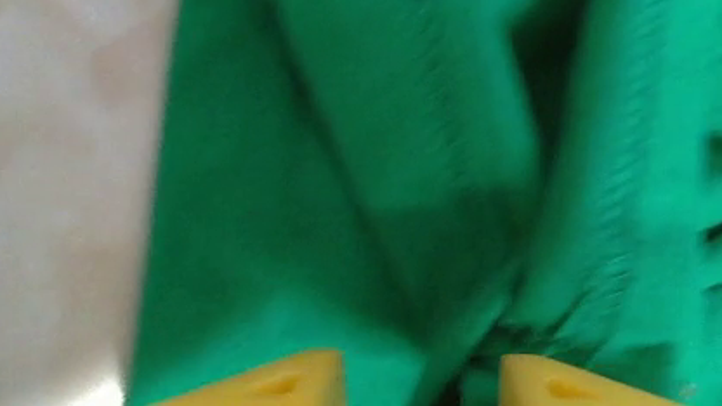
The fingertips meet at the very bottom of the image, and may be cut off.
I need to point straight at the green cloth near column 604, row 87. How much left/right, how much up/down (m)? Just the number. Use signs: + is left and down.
[-0.026, -0.036]
